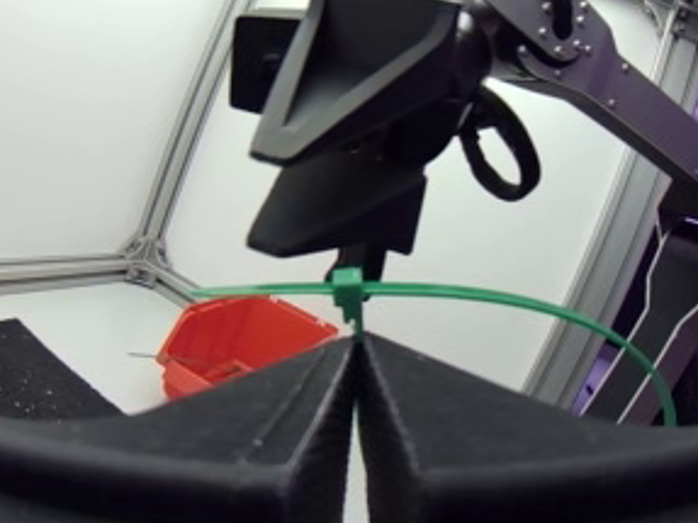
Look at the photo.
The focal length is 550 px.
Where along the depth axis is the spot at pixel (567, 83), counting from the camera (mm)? It's 294 mm away.
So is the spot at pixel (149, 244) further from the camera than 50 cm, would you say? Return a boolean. true
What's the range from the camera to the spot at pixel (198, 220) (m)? Approximately 0.971 m.
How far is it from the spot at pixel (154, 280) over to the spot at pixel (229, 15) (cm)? That's roughly 49.6 cm.
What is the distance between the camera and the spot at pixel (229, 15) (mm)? Depth: 886 mm.
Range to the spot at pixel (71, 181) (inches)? Approximately 30.5 in.
